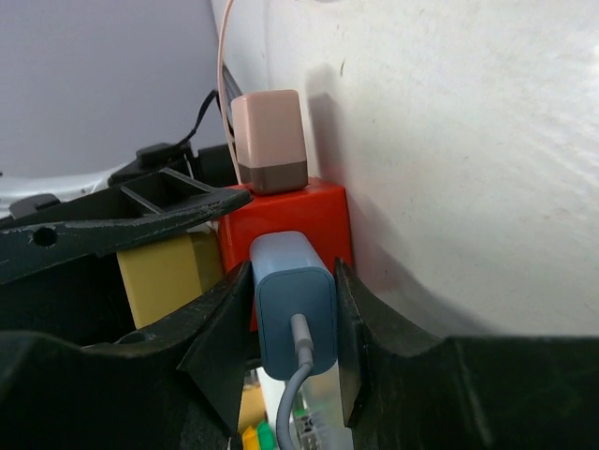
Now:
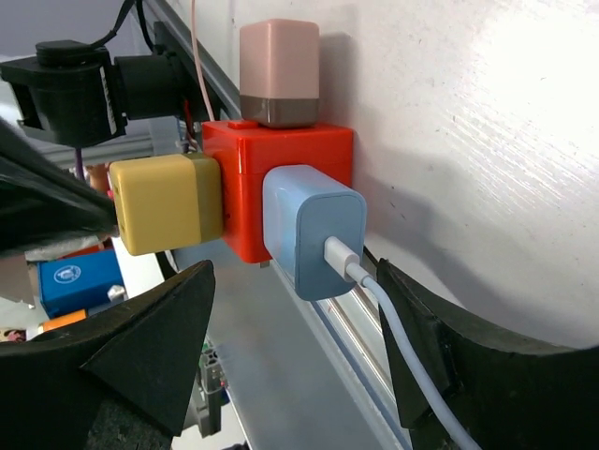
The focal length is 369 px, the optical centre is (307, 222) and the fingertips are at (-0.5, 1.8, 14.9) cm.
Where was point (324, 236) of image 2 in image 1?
[289, 313]
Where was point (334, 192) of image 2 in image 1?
[295, 268]
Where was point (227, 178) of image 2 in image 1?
[222, 249]
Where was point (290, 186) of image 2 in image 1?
[263, 259]
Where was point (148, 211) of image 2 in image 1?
[150, 288]
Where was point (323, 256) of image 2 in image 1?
[290, 333]
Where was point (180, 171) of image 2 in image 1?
[178, 245]
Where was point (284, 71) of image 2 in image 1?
[263, 141]
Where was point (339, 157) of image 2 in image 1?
[330, 217]
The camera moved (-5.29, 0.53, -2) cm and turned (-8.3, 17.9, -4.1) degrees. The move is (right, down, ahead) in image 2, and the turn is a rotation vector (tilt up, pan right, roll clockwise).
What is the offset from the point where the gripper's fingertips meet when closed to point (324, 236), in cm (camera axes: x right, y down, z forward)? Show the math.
In image 1: (289, 313)
Lens distortion: small
With the camera's turn undone = (289, 313) rotated by (8.3, -17.9, 4.1) degrees = (165, 256)
Shift in x = 165 − 324 = -159 px
Pixels from centre = 165 − 307 = -142 px
Depth = (focal length × move right − pixels from centre × move ahead) / shift = (369 × (-5.29) − (-142) × (-2)) / (-159) = (-1952.01 − 284) / (-159) = -2236.01 / (-159) = 14.1 cm
Right of the camera = (x − centre x) × depth / focal length = (324 − 307) × 14.1 / 369 = 0.6 cm
Down from the camera = (y − centre y) × depth / focal length = (236 − 222) × 14.1 / 369 = 0.5 cm
From the fingertips = (right, down, depth) − fingertips = (0.6, 0.5, 14.1) − (-0.5, 1.8, 14.9) = (1.1, -1.3, -0.8) cm
Between the fingers? maybe
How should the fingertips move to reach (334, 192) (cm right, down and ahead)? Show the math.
In image 1: (295, 268)
Lens distortion: small
With the camera's turn undone = (295, 268) rotated by (8.3, -17.9, 4.1) degrees = (173, 210)
Shift in x = 173 − 334 = -161 px
Pixels from centre = 173 − 307 = -134 px
Depth = (focal length × move right − pixels from centre × move ahead) / shift = (369 × (-5.29) − (-134) × (-2)) / (-161) = (-1952.01 − 268) / (-161) = -2220.01 / (-161) = 13.8 cm
Right of the camera = (x − centre x) × depth / focal length = (334 − 307) × 13.8 / 369 = 1.0 cm
Down from the camera = (y − centre y) × depth / focal length = (192 − 222) × 13.8 / 369 = -1.1 cm
From the fingertips = (right, down, depth) − fingertips = (1.0, -1.1, 13.8) − (-0.5, 1.8, 14.9) = (1.5, -2.9, -1.1) cm
Between the fingers? no
